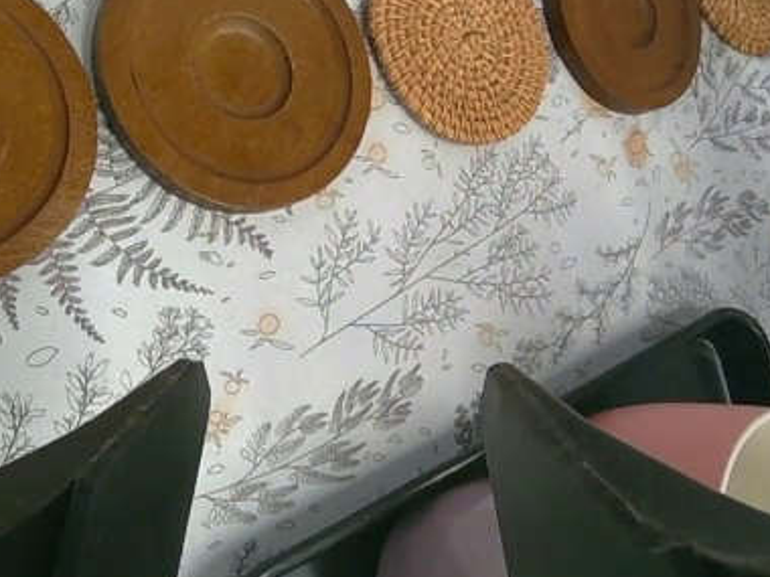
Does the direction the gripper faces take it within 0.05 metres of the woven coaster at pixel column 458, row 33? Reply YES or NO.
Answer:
NO
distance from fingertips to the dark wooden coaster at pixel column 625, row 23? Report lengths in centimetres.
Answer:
approx. 34 centimetres
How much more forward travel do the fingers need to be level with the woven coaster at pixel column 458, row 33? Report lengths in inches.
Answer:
approx. 9 inches
